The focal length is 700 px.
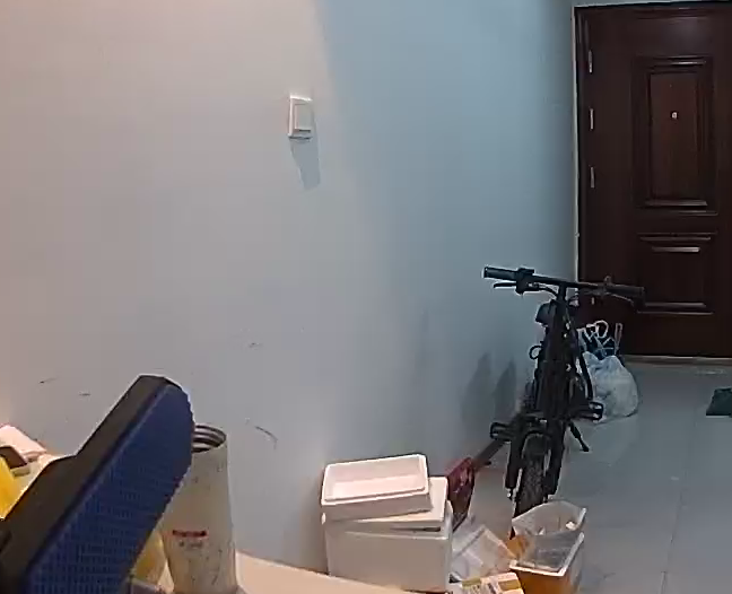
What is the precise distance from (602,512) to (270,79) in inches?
70.84

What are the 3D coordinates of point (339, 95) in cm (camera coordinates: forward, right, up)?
(165.6, -7.1, 49.0)

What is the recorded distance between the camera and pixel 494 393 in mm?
2857

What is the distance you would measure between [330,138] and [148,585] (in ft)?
4.109

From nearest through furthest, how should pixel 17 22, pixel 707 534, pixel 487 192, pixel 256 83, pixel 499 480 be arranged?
pixel 17 22
pixel 256 83
pixel 707 534
pixel 499 480
pixel 487 192

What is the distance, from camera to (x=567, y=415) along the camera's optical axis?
8.259 ft

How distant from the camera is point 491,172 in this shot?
105.59 inches

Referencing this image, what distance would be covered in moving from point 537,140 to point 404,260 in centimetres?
156.6

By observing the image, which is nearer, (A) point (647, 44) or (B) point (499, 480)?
(B) point (499, 480)

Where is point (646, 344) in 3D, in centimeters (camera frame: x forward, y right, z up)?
(400.4, 169.3, -32.9)

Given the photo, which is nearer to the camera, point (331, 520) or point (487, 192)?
point (331, 520)

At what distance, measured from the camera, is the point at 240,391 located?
1.406m

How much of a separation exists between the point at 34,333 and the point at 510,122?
2.337 metres

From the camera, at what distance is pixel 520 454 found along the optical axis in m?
2.050

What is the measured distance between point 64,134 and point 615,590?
5.803 ft

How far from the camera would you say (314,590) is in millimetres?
659

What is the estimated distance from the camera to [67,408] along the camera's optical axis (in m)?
1.017

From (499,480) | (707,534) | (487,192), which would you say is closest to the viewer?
(707,534)

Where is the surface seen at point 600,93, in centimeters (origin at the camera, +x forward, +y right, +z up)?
(391.1, 141.4, 122.5)

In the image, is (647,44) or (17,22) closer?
(17,22)

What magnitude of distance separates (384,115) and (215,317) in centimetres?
84.1

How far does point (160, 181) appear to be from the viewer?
116.7 cm

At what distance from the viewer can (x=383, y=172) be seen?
6.234 ft
